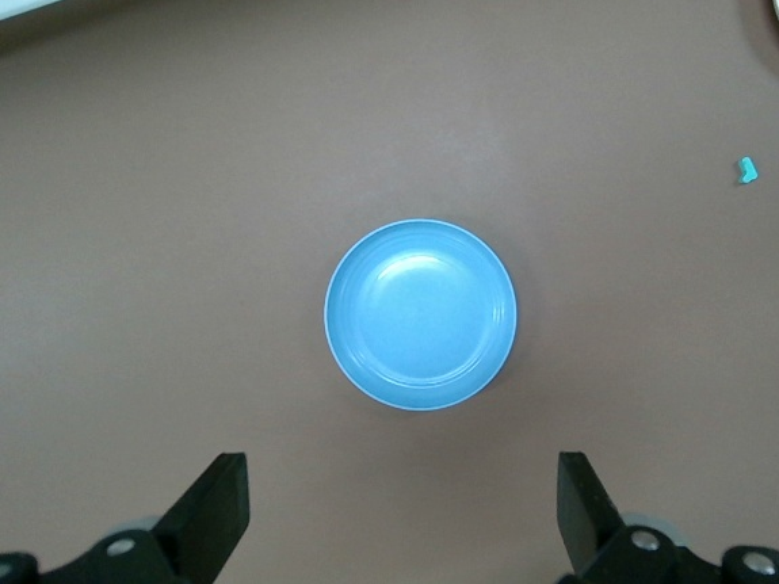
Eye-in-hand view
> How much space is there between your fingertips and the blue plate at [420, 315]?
~393 millimetres.
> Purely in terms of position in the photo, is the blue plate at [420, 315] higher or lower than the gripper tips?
Higher.
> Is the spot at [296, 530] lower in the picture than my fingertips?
Yes.
